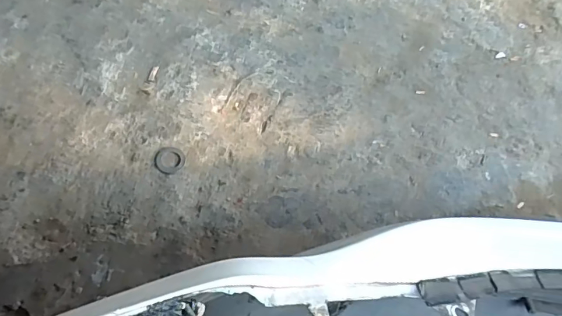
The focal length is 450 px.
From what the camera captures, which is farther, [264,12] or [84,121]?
[264,12]

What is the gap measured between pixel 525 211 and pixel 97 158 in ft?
2.118

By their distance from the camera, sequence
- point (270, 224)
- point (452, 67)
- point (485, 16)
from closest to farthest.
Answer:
point (270, 224)
point (452, 67)
point (485, 16)

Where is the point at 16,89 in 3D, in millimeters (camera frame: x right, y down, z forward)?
(-452, -117, 763)

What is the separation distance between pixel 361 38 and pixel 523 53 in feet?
0.977

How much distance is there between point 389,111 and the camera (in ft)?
2.422

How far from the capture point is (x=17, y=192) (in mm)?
663

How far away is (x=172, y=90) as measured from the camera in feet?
2.490

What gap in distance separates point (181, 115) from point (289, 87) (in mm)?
188

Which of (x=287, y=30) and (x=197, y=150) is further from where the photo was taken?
(x=287, y=30)

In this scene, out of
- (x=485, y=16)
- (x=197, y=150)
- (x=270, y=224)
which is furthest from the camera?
(x=485, y=16)

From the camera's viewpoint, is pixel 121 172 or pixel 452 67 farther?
pixel 452 67

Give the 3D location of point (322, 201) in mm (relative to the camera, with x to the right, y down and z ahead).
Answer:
(60, 63, 649)

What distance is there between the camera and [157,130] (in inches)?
27.99

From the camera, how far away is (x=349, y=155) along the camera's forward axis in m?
0.693

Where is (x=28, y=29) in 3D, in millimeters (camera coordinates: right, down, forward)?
(-464, -236, 822)

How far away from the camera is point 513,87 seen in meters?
0.771

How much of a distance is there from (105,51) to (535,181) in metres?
0.745

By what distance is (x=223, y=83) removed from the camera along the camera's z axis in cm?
77.3

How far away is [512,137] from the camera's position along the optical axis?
713 millimetres

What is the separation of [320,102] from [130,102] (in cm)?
31.9

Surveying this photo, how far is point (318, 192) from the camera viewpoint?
65.6cm

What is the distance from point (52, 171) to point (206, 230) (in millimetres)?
265
